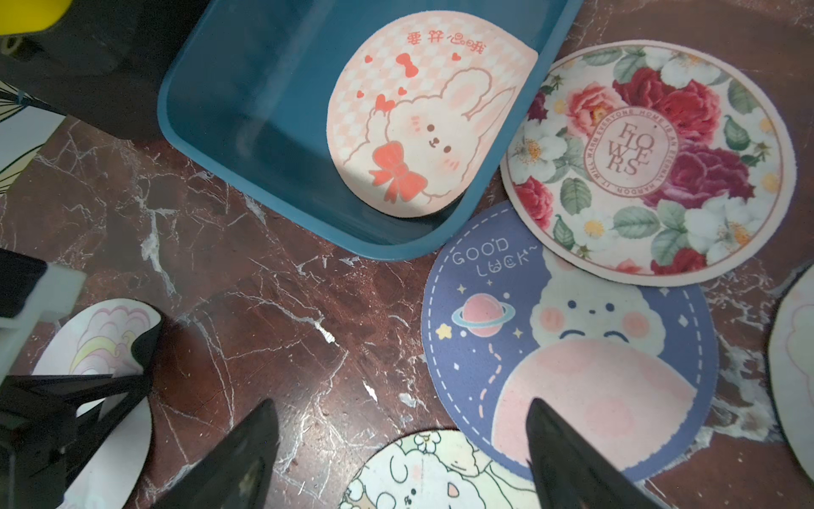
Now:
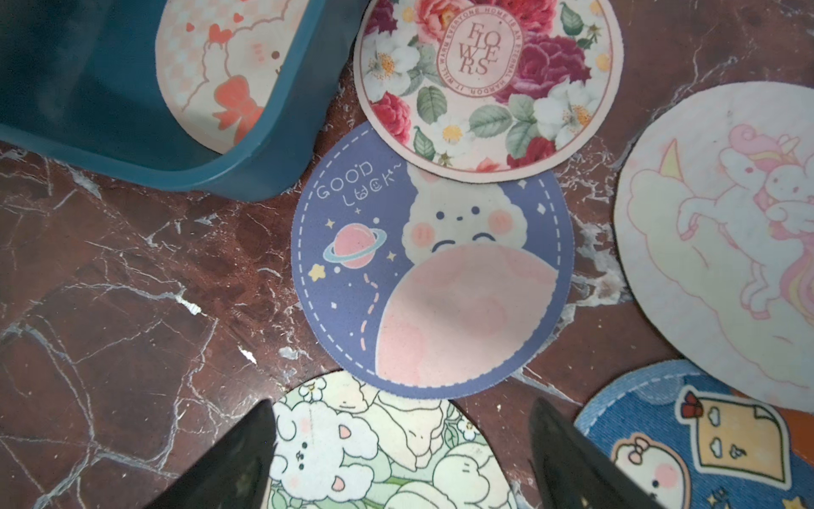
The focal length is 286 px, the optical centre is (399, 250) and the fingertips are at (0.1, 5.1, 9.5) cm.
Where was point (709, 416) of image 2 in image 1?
out of view
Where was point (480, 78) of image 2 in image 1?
[629, 178]
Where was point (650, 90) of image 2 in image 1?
out of view
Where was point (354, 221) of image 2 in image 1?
[484, 292]
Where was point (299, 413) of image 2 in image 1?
[411, 460]
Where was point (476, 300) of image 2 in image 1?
[601, 397]
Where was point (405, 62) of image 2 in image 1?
[551, 151]
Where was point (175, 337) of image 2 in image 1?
[310, 358]
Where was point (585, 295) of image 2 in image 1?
[725, 423]
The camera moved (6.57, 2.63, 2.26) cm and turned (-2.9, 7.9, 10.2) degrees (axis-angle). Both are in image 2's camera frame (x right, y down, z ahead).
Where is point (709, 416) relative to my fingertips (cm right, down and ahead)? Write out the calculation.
Match in image 1: out of view, so can't triangulate
Depth ~ 15.7 cm
Right of the camera ~ 17.0 cm
Down from the camera ~ 8.5 cm
Offset = (right, down, depth) - fingertips = (17.0, 8.5, 15.7) - (0.1, 5.1, 9.5) = (16.9, 3.4, 6.2) cm
Between the fingers? no
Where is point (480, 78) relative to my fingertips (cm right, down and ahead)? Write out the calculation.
Match in image 1: (629, 178)
Lens distortion: small
Without the rotation = (629, 178) rotated by (2.9, -7.9, -10.2) degrees = (558, 136)
Shift in x = 558 - 480 = 78 px
Pixels from centre = 558 - 399 = 159 px
Depth = (focal length * move right - pixels from centre * move ahead) / shift = (286 * 6.57 - 159 * 2.26) / 78 = (1879.02 - 359.34) / 78 = 1519.68 / 78 = 19.5 cm
Right of the camera ~ 5.6 cm
Down from the camera ~ -10.9 cm
Offset = (right, down, depth) - fingertips = (5.6, -10.9, 19.5) - (0.1, 5.1, 9.5) = (5.5, -16.0, 10.0) cm
Between the fingers? no
